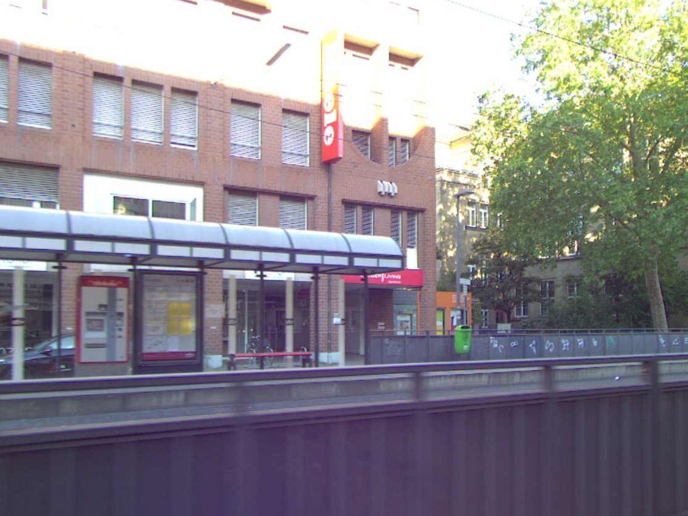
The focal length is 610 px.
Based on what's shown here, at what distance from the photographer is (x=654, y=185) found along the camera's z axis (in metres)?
27.4

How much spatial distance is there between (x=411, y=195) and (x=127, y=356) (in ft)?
58.2

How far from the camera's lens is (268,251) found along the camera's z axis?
12019 millimetres

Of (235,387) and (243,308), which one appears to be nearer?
(235,387)

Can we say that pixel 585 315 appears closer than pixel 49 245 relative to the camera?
No

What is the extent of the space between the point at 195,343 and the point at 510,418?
6.82 metres

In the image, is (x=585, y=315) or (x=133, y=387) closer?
(x=133, y=387)

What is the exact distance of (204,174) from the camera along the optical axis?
2253 cm

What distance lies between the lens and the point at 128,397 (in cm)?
978

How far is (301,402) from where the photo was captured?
10.4m

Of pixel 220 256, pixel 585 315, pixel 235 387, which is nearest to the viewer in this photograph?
pixel 235 387

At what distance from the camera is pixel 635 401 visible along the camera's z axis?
2.90 metres

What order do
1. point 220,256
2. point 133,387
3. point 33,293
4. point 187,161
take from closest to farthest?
1. point 133,387
2. point 220,256
3. point 187,161
4. point 33,293

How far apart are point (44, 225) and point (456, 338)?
1019 cm

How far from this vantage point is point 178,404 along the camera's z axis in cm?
993

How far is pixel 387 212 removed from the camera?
27183mm

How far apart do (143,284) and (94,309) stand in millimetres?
1186

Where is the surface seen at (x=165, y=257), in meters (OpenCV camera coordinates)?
(-3.71, -0.01, 12.58)

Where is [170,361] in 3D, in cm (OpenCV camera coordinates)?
(-359, 204, 1235)

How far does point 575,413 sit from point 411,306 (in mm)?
21995

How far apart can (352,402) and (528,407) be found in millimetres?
2918

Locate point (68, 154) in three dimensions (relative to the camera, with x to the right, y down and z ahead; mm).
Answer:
(-9064, -3243, 20175)

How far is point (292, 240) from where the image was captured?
1235 cm
